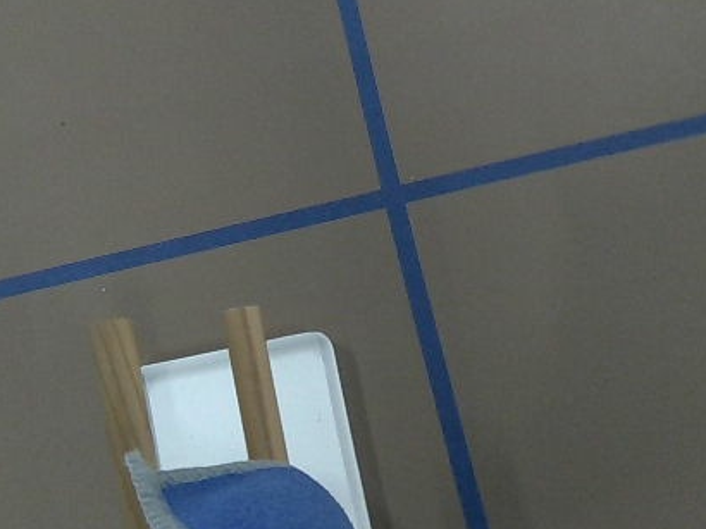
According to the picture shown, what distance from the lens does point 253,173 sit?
0.428 meters

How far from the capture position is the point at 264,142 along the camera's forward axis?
0.431 metres

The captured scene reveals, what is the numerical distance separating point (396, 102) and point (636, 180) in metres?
0.129

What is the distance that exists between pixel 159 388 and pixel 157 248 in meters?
0.074

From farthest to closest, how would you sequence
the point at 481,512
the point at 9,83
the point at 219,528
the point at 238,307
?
the point at 9,83
the point at 238,307
the point at 481,512
the point at 219,528

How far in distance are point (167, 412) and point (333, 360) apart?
89 mm

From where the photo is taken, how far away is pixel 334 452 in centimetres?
39.3

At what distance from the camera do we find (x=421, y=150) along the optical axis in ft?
1.398

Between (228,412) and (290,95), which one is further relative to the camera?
(290,95)

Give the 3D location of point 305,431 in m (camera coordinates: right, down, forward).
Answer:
(-0.024, 0.084, 0.395)

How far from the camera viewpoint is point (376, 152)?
42.7 cm

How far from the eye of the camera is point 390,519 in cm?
38.7

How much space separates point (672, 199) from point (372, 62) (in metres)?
0.170

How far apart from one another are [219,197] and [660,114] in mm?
232

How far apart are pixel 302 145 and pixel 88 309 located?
0.142m

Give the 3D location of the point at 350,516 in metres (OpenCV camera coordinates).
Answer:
(-0.001, 0.123, 0.385)

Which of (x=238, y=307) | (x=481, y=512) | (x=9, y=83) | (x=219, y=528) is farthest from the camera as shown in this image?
(x=9, y=83)

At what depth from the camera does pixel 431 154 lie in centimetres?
42.5

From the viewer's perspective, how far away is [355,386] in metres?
0.402

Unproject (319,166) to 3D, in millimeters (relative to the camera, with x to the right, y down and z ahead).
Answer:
(-18, -51, 427)

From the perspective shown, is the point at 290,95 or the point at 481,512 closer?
the point at 481,512

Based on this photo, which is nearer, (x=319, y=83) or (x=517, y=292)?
(x=517, y=292)

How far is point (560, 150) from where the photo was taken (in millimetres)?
422
